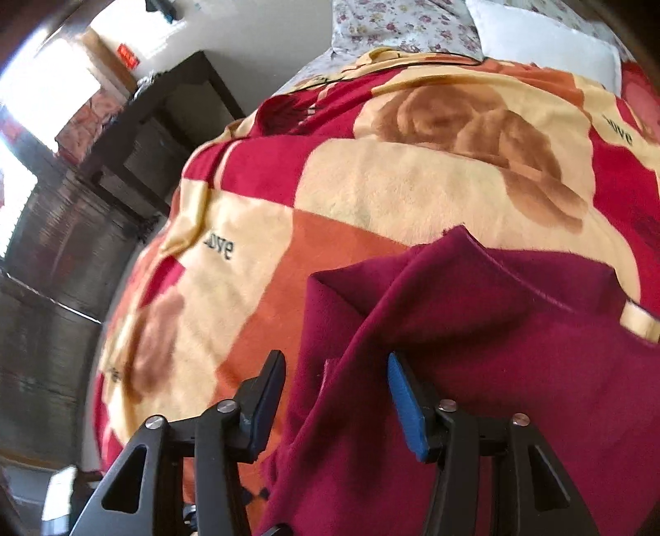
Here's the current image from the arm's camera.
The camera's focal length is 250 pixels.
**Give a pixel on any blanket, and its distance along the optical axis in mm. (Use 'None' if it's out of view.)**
(x=371, y=198), 150mm

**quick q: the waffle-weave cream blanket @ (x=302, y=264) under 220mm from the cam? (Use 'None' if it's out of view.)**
None

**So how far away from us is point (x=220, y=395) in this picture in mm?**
172

